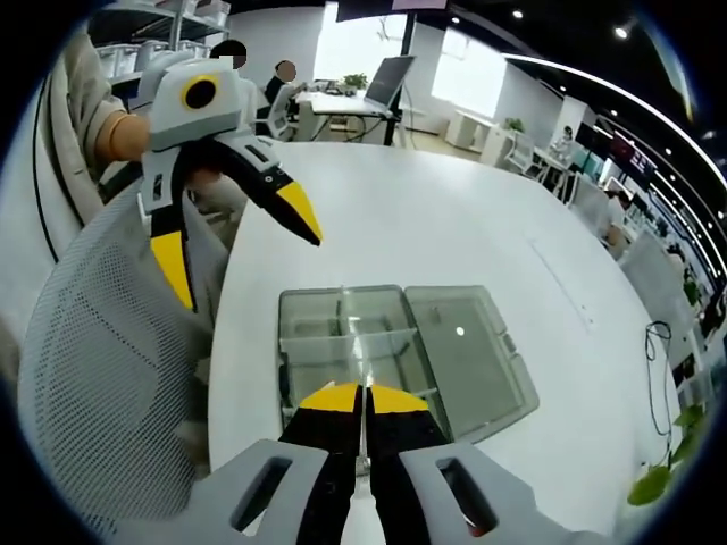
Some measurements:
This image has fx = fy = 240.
- Which object lies further away from the lens, pixel <482, 293> or pixel <444, 234>?
= pixel <444, 234>
- Which object lies further away from the lens, pixel <283, 374> or pixel <517, 370>?
= pixel <517, 370>
- Which object lies further away from the lens, pixel <190, 250> or pixel <418, 441>?
= pixel <190, 250>
- How much is the distance from pixel <444, 296> to pixel <418, 441> (centimeters)? No need to be exact.
= 21
